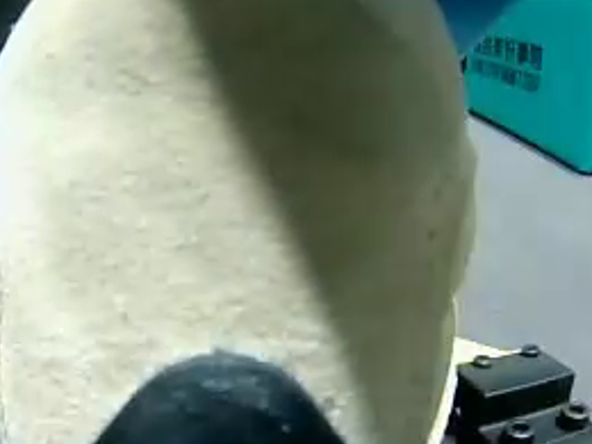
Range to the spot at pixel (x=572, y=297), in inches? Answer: 7.6 inches
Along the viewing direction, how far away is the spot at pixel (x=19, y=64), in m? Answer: 0.050 metres
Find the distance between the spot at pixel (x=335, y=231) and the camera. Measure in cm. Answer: 5.4 centimetres
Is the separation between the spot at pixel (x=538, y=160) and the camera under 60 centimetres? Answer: Yes
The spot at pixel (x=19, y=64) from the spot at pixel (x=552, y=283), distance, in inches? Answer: 8.9 inches
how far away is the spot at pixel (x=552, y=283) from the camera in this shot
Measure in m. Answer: 0.205 metres
